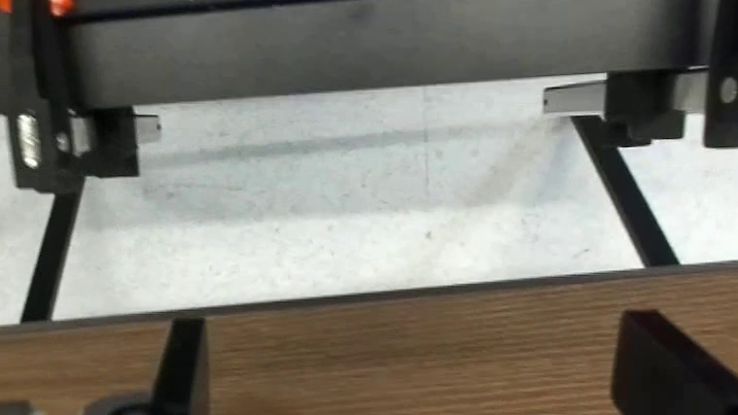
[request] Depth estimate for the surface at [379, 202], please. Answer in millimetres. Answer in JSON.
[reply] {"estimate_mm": 1120}
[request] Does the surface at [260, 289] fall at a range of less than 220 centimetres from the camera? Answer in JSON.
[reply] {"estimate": true}
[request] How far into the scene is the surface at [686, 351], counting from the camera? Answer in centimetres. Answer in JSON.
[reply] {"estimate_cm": 14.4}
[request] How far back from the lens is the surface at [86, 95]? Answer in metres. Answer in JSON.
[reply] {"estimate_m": 0.322}
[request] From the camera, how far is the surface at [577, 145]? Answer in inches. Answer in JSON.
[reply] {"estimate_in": 44.3}
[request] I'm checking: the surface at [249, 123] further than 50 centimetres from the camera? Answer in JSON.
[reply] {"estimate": true}
